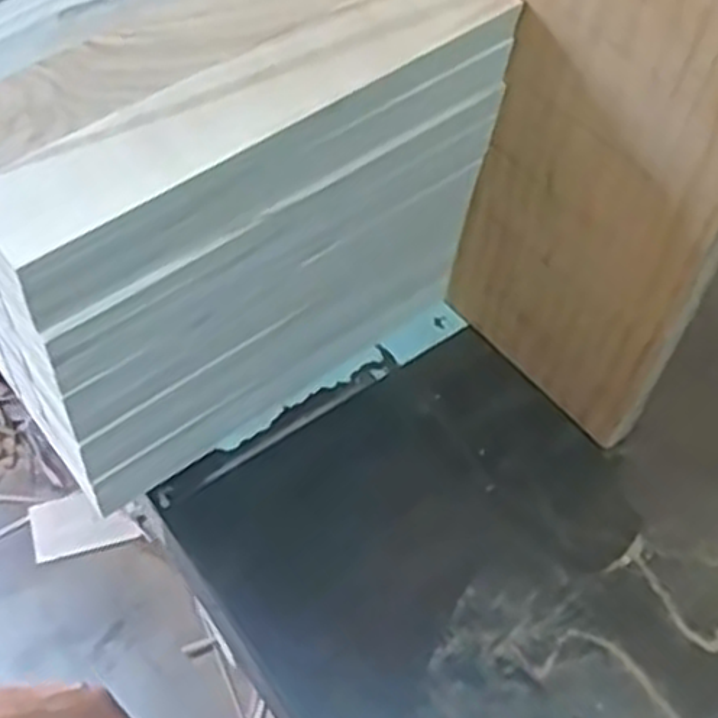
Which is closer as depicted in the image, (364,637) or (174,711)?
(364,637)

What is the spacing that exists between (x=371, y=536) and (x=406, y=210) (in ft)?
0.721

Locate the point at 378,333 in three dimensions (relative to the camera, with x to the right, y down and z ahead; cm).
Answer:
(1.4, -1.9, 74.7)

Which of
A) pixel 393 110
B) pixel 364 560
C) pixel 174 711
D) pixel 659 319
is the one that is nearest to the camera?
pixel 393 110

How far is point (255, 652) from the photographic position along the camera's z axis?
2.146 ft

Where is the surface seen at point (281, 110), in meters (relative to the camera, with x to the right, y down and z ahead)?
(-0.038, -0.122, 0.487)

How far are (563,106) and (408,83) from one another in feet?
0.312

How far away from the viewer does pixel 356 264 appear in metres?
0.647

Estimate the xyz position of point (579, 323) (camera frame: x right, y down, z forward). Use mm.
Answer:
(142, -23, 662)

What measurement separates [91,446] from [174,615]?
1.039 m

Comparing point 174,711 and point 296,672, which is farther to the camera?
point 174,711

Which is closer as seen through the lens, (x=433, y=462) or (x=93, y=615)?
(x=433, y=462)

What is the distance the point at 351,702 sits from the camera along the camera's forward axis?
62.1cm

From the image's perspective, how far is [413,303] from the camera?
752 mm

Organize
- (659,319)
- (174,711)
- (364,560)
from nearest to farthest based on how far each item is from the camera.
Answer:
(659,319)
(364,560)
(174,711)

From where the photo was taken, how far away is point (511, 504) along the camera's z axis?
2.312 feet

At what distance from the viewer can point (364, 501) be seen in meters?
0.698

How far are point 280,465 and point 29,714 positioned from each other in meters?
0.258

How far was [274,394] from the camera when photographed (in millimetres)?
709

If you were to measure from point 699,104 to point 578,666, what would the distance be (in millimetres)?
347

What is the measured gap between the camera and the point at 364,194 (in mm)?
584

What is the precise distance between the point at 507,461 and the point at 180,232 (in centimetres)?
33.0

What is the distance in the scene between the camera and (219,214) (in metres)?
0.500
